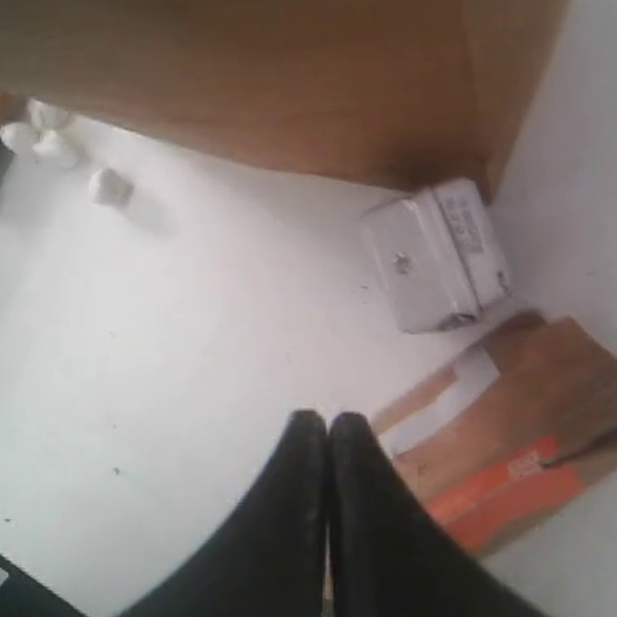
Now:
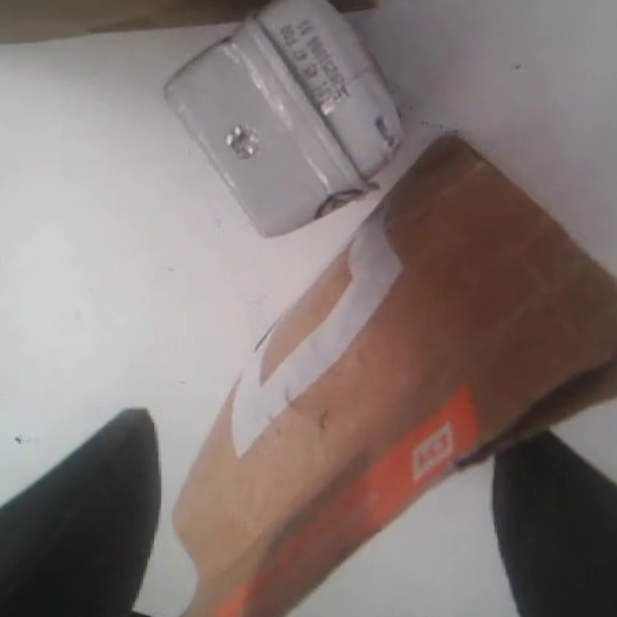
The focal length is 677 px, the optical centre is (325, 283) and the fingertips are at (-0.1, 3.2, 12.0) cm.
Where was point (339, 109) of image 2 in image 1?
[474, 259]
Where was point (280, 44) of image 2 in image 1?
[443, 208]
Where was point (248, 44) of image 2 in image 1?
[422, 203]
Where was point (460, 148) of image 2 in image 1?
[539, 318]
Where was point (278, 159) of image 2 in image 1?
[425, 280]
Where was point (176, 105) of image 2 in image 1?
[364, 229]
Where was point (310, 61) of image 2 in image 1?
[461, 223]
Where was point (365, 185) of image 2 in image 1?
[479, 315]
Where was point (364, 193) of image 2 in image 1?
[475, 322]
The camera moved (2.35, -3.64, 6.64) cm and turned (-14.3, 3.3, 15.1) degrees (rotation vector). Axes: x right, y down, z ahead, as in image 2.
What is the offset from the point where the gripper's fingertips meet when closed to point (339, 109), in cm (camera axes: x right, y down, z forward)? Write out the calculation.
In image 1: (474, 259)
Lens distortion: small
With the camera's turn undone = (474, 259) rotated by (14.3, -3.3, -15.1) degrees = (405, 53)
Parallax in x = 405 - 339 = 66 px
Pixels from centre = 405 - 325 = 80 px
Depth = (focal length * move right - pixels from centre * move ahead) / parallax = (677 * 2.35 - 80 * 6.64) / 66 = (1590.95 - 531.2) / 66 = 1059.75 / 66 = 16.1 cm
Right of the camera = (x - centre x) * depth / focal length = (339 - 325) * 16.1 / 677 = 0.3 cm
Down from the camera = (y - centre y) * depth / focal length = (109 - 283) * 16.1 / 677 = -4.1 cm
From the fingertips = (right, down, depth) - fingertips = (0.3, -4.1, 16.1) - (-0.1, 3.2, 12.0) = (0.4, -7.3, 4.1) cm
Between the fingers? no
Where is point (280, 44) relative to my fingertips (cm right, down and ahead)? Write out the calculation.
In image 1: (443, 208)
Lens distortion: small
With the camera's turn undone = (443, 208) rotated by (14.3, -3.3, -15.1) degrees = (362, 6)
Parallax in x = 362 - 280 = 82 px
Pixels from centre = 362 - 325 = 37 px
Depth = (focal length * move right - pixels from centre * move ahead) / parallax = (677 * 2.35 - 37 * 6.64) / 82 = (1590.95 - 245.68) / 82 = 1345.27 / 82 = 16.4 cm
Right of the camera = (x - centre x) * depth / focal length = (280 - 325) * 16.4 / 677 = -1.1 cm
Down from the camera = (y - centre y) * depth / focal length = (44 - 283) * 16.4 / 677 = -5.8 cm
From the fingertips = (right, down, depth) - fingertips = (-1.1, -5.8, 16.4) - (-0.1, 3.2, 12.0) = (-1.0, -9.0, 4.4) cm
Between the fingers? no
